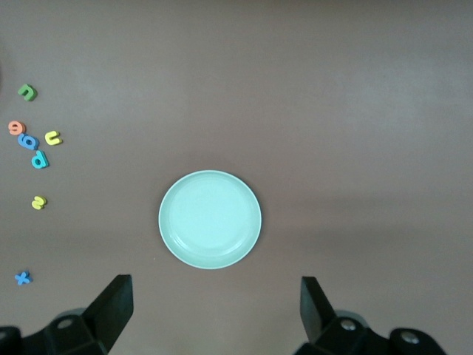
**Would a 0.1 metres slot accommodate the round mint-green plate near (209, 218) widthwise? Return JSON.**
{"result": false}

**Compute the depth of the round mint-green plate near (209, 218) in camera coordinates. (in m) Return JSON.**
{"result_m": 0.574}

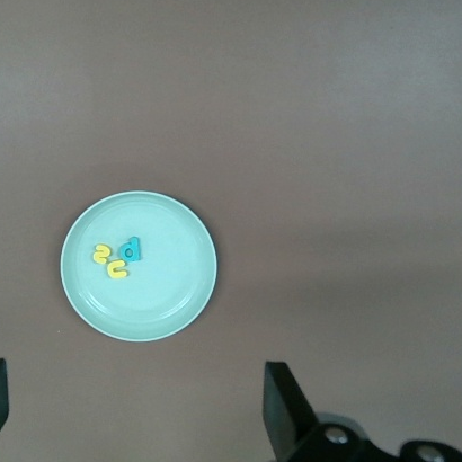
**Compute the depth of the round mint-green plate near (167, 289) in camera coordinates. (in m) Return JSON.**
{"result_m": 0.580}

